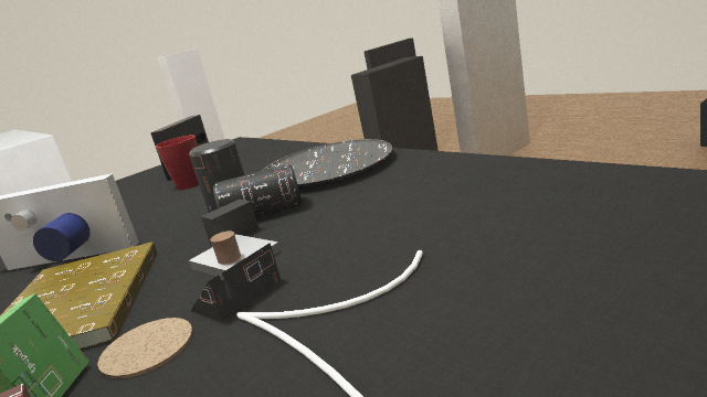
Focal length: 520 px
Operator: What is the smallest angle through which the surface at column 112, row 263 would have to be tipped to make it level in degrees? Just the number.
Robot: 0
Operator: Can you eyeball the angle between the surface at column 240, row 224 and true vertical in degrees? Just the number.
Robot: 0
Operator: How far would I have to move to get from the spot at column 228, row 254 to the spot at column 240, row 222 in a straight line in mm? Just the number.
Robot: 111
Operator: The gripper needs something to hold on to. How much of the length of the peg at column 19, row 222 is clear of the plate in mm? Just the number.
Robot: 21
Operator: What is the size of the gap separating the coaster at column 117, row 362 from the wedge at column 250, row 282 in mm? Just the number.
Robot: 17
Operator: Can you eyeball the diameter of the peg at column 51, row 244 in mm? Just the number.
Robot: 53
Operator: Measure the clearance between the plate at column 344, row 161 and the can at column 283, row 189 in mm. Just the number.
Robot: 18
